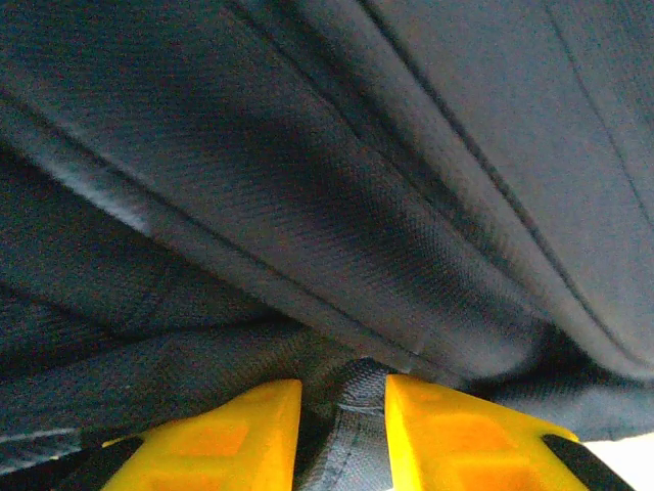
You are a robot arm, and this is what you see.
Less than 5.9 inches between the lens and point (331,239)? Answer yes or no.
Yes.

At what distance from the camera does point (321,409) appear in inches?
Somewhere near 3.5 inches.

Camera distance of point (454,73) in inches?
2.6 inches, roughly.

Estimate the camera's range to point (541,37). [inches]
Maybe 2.8 inches.

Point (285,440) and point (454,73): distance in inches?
Best guess: 2.9 inches.

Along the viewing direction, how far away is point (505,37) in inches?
Roughly 2.7 inches from the viewpoint.

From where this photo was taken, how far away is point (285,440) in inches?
I'd estimate 3.0 inches.

